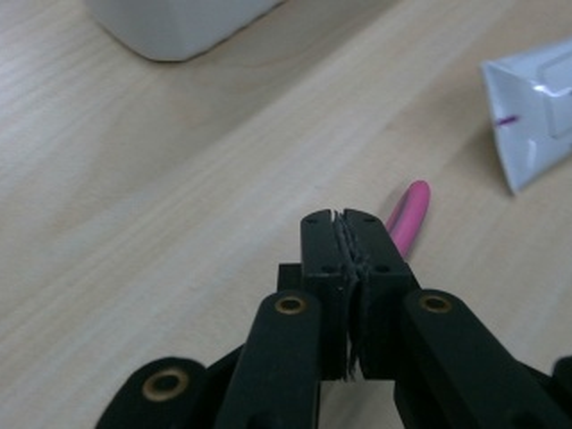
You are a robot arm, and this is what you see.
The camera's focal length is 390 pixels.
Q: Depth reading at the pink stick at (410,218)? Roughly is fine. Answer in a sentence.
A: In this image, the depth of the pink stick at (410,218) is roughly 12 centimeters.
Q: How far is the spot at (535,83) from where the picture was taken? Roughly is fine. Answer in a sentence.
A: The distance between the camera and the spot at (535,83) comes out to 12 centimeters.
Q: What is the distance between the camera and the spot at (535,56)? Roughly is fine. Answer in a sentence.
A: The depth of the spot at (535,56) is 12 centimeters.
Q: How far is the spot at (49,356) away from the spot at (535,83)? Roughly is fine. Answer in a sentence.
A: In the real scene, the spot at (49,356) and the spot at (535,83) are separated by 17 centimeters, point to point.
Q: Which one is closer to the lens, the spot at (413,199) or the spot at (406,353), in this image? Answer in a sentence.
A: The nearer to the camera, of the spot at (413,199) and the spot at (406,353), is the spot at (406,353).
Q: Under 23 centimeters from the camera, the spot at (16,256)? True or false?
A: True
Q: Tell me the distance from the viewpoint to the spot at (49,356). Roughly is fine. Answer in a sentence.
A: The camera sees the spot at (49,356) at a depth of 11 centimeters.
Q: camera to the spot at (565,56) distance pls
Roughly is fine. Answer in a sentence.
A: The distance between the camera and the spot at (565,56) comes out to 12 centimeters.
